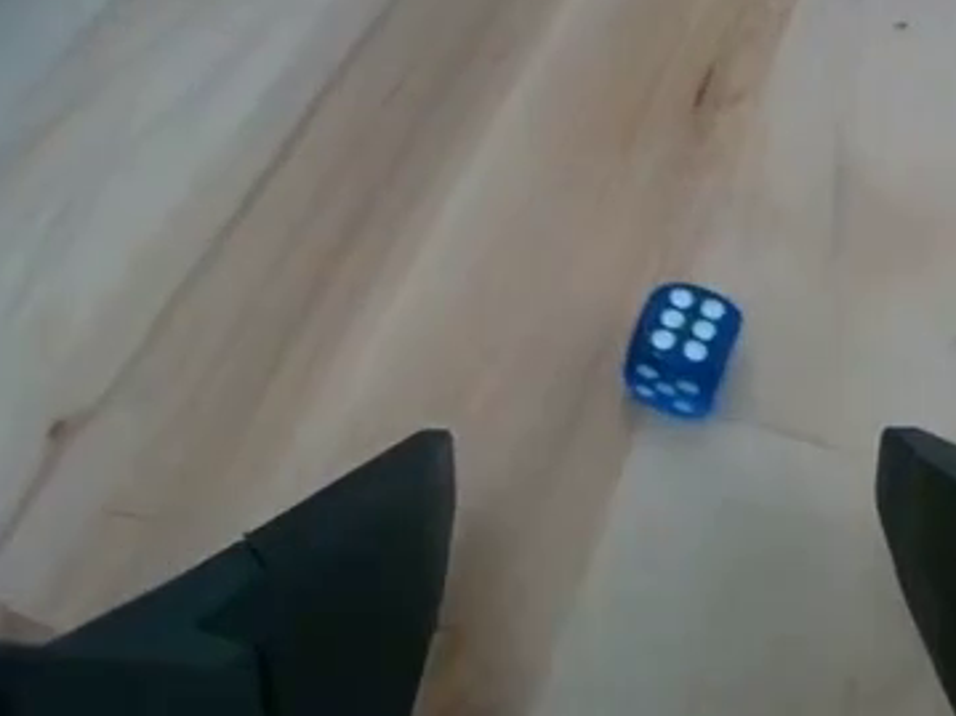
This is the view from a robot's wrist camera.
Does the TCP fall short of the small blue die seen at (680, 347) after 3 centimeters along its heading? nope
